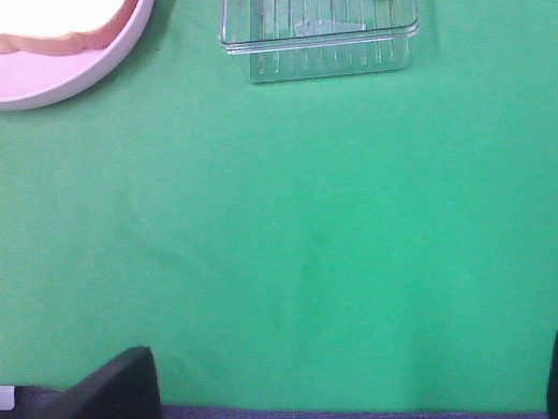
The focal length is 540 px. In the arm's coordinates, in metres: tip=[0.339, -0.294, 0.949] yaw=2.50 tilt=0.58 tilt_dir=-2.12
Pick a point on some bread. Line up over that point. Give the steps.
Bread: at (39, 25)
Where the gripper would land: (356, 363)
Error right in the image ~ -0.228 m
Error up in the image ~ 0.239 m
Image right, in the arm's axes = (cos(yaw), sin(yaw)) = (cos(2.50), sin(2.50)) = (-0.801, 0.598)
Image up, in the arm's axes = (-sin(yaw), cos(yaw)) = (-0.598, -0.801)
Move = error right * image right + error up * image up = -0.228 * (-0.801, 0.598) + 0.239 * (-0.598, -0.801) = (0.040, -0.328) m
New position = tip + move = (0.339, -0.294) + (0.040, -0.328) = (0.379, -0.622) m
Length of the move = sqrt(0.040**2 + (-0.328)**2) = 0.330 m
Lined up before moving (within 0.02 m)? 0.330 >= 0.02, so no
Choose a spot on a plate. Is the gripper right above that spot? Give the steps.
Plate: at (34, 78)
Where the gripper would land: (356, 363)
Error right in the image ~ -0.239 m
Error up in the image ~ 0.208 m
Image right, in the arm's axes = (cos(yaw), sin(yaw)) = (cos(2.50), sin(2.50)) = (-0.801, 0.598)
Image up, in the arm's axes = (-sin(yaw), cos(yaw)) = (-0.598, -0.801)
Move = error right * image right + error up * image up = -0.239 * (-0.801, 0.598) + 0.208 * (-0.598, -0.801) = (0.067, -0.310) m
New position = tip + move = (0.339, -0.294) + (0.067, -0.310) = (0.406, -0.604) m
Length of the move = sqrt(0.067**2 + (-0.310)**2) = 0.317 m
Lined up (within 0.02 m)? 0.317 >= 0.02, so no
